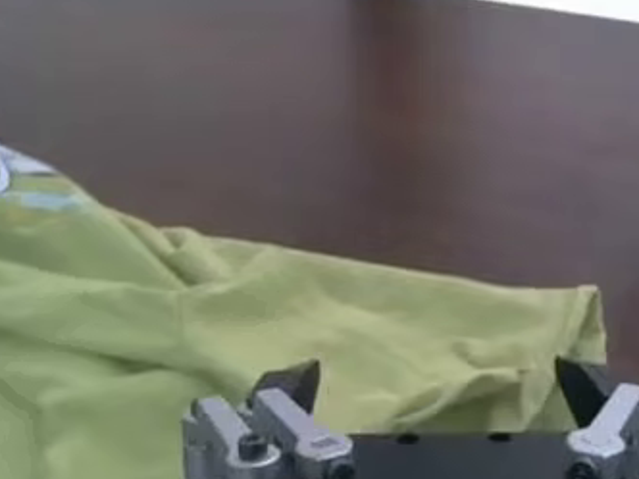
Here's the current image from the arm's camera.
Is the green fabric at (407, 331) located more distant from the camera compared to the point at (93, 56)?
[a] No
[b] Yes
a
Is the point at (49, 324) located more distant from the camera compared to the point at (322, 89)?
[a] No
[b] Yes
a
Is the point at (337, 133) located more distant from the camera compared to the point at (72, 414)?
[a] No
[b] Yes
b
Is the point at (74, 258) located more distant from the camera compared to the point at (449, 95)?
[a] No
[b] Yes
a
